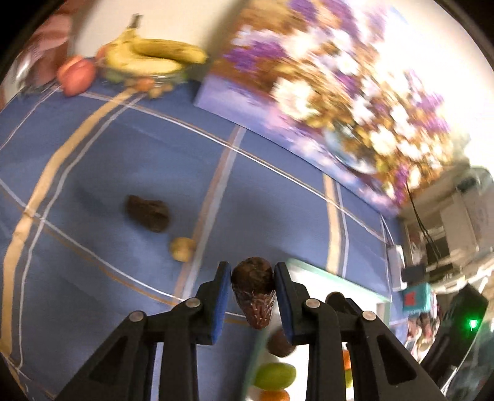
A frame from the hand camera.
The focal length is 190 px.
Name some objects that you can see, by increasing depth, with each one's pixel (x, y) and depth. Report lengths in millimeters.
1. dark brown dried fruit: [252, 282]; 109 mm
2. dark brown dried fruit: [153, 215]; 164 mm
3. dark brown dried fruit: [278, 345]; 167 mm
4. small yellow-brown fruit: [182, 249]; 177 mm
5. glass fruit bowl: [155, 86]; 236 mm
6. small yellow-brown fruit: [155, 92]; 242 mm
7. small yellow-brown fruit: [167, 87]; 257 mm

